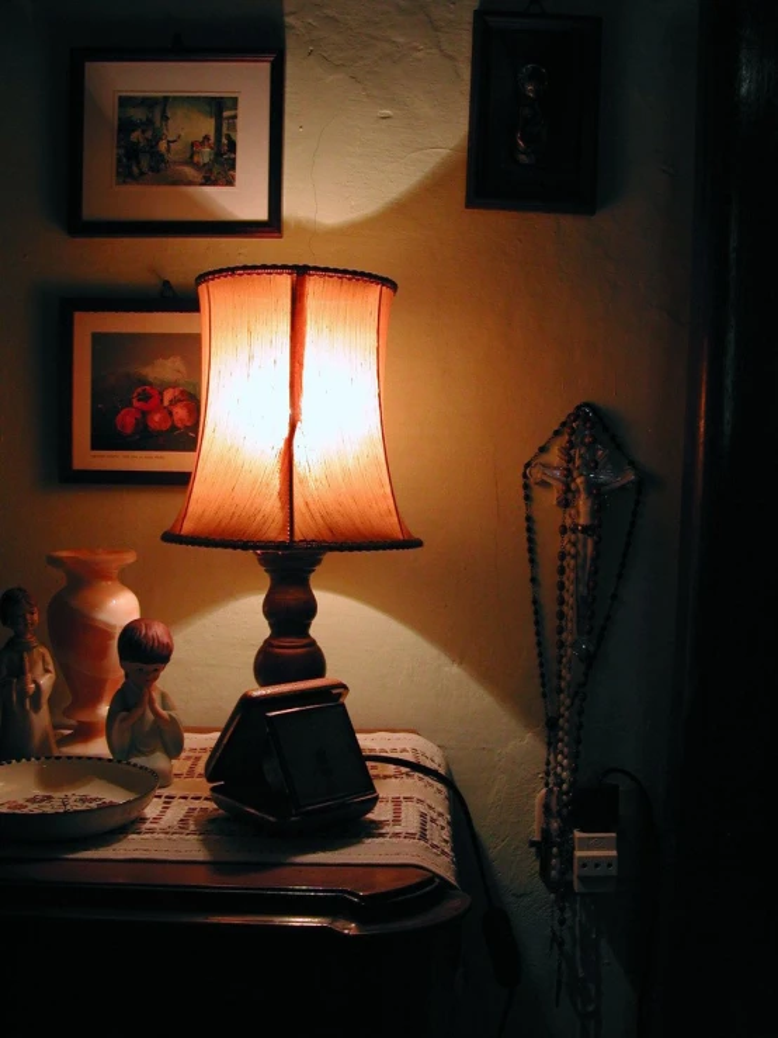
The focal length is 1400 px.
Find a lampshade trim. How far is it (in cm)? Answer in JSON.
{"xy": [294, 544], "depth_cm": 113.7}
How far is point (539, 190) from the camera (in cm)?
137.1
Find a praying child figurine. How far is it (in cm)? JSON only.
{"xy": [145, 701], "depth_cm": 115.6}
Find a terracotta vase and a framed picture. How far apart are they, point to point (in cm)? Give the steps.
Terracotta vase: at (89, 638), depth ≈ 123.6 cm
Framed picture: at (174, 145), depth ≈ 137.8 cm
Difference across the image ≈ 47.6 cm
Depth difference = 137.8 - 123.6 = 14.2 cm
Total distance = sqrt(difference across the image^2 + depth difference^2) = sqrt(47.6^2 + 14.2^2) = 49.7 cm
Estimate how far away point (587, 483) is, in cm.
135.4
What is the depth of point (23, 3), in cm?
137.8
